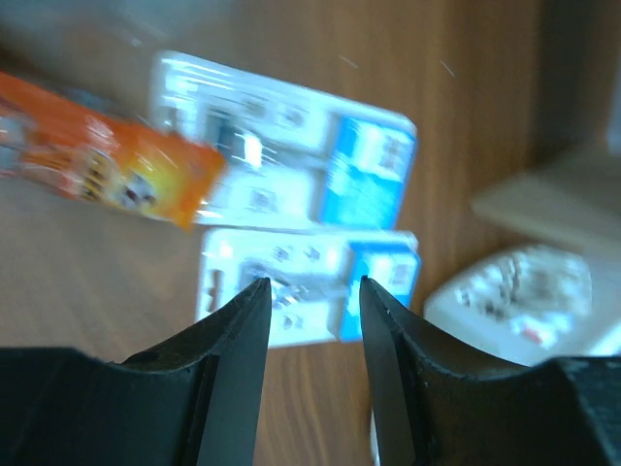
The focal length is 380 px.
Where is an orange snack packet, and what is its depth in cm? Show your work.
Location: (98, 157)
Endpoints: (85, 198), (112, 118)
Size in pixels = √((112 − 85)² + (198 − 118)²) = 84 px
Physical size ≈ 4.2 cm
Depth = focal length × physical size / size in pixels = 380 × 4.2 / 84 = 19.0 cm
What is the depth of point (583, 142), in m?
0.44
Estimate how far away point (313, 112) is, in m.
0.28
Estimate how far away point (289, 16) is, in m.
0.25
